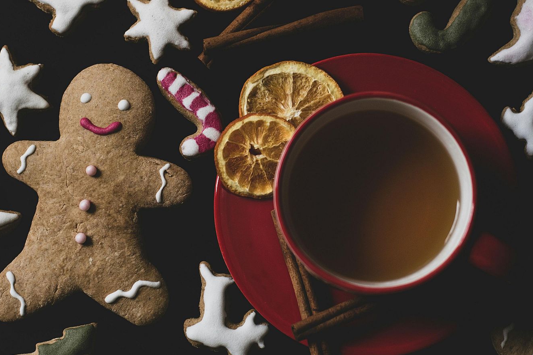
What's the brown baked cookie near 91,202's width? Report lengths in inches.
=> 3.8 in
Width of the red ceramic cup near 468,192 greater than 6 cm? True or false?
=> true
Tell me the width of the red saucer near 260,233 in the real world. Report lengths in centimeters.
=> I'd put it at 14.1 cm.
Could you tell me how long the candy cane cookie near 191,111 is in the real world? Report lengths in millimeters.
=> Best guess, 50 mm.
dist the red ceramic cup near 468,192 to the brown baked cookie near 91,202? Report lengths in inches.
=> The distance is about 7.5 in.
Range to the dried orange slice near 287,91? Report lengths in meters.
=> 0.288 m.
